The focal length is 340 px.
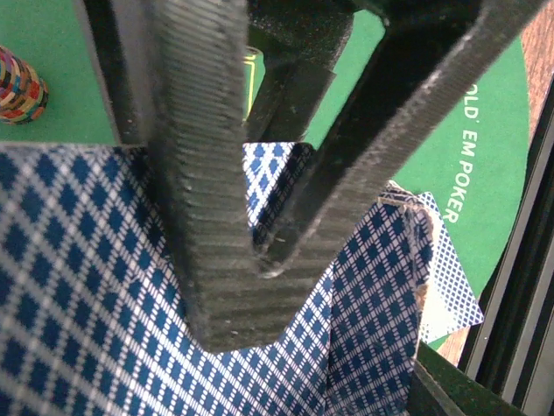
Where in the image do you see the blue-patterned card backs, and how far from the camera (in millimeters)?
[86, 297], 40 millimeters

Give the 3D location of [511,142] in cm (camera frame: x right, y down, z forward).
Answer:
(17.8, -5.0, 25.6)

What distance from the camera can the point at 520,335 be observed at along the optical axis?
246mm

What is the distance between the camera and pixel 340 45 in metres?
0.089

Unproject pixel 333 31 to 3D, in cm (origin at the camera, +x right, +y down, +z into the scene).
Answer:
(1.4, -4.4, 8.6)

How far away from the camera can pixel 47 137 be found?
0.740ft

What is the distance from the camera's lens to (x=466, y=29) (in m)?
0.048

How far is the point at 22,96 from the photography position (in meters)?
0.206

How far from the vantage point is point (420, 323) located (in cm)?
6.0

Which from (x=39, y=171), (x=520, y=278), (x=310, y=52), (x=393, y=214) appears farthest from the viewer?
(x=520, y=278)

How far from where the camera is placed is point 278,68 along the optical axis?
0.289ft

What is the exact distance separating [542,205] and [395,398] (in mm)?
274

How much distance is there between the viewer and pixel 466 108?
0.836 ft

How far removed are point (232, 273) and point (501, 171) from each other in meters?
0.271

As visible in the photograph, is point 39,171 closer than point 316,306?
Yes

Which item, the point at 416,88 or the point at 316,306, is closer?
the point at 416,88

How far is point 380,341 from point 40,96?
0.250 m

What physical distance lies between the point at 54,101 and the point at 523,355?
374 mm
